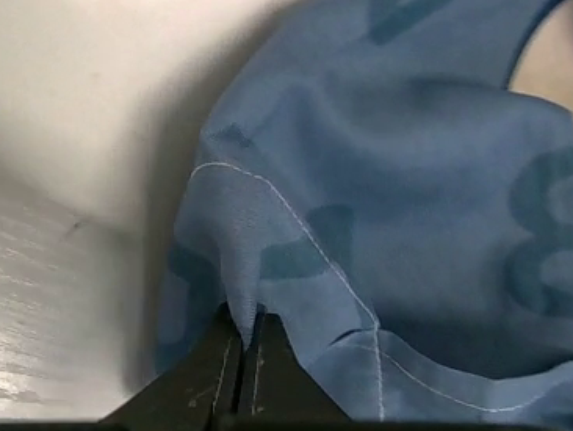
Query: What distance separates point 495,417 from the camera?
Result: It's about 8.2 in away.
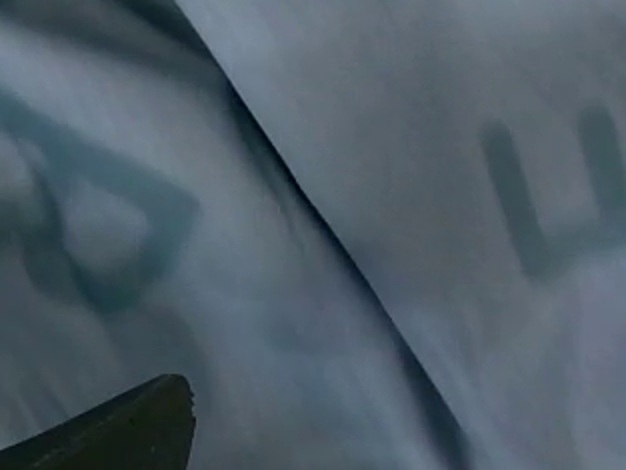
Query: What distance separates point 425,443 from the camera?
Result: It's about 8.7 in away.
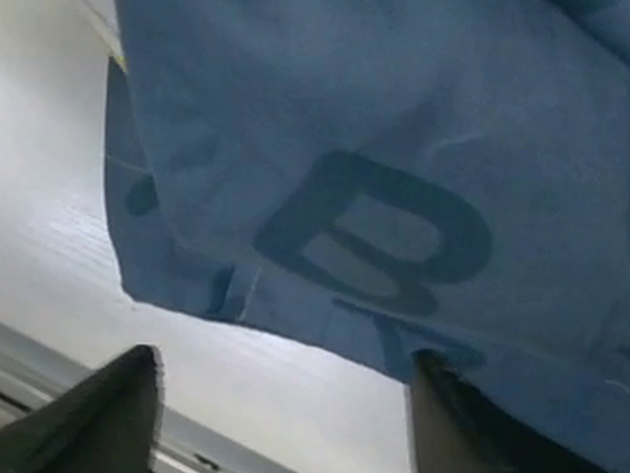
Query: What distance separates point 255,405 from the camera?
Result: It's about 11.9 in away.
